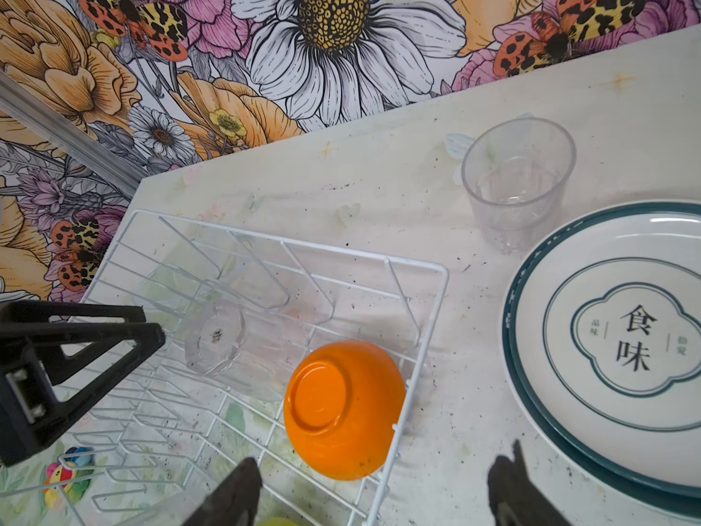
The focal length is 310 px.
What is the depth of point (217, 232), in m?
0.533
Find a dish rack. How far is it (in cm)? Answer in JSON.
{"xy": [173, 429], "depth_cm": 40.1}
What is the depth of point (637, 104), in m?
0.326
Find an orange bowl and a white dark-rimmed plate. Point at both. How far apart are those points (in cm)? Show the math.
Orange bowl: at (343, 402), depth ≈ 24.3 cm
White dark-rimmed plate: at (666, 312), depth ≈ 22.3 cm
Offset in the image plane ≈ 24.3 cm
Depth offset = 24.3 - 22.3 = 2.0 cm
Straight-line distance = √(offset in the image plane² + depth offset²) = √(24.3² + 2.0²) = 24.4 cm
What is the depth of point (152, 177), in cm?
71.3
